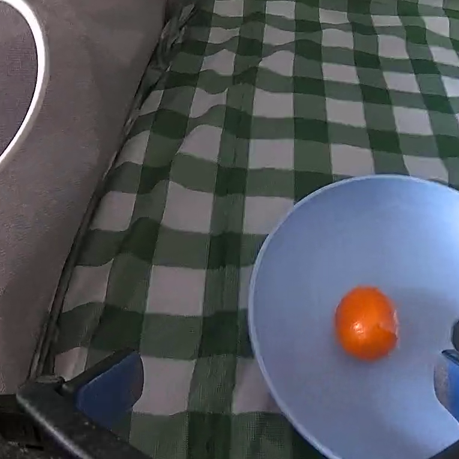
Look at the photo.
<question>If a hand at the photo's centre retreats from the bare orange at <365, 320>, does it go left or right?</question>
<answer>Left</answer>
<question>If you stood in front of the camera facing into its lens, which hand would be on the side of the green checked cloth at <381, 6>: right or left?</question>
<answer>Left</answer>
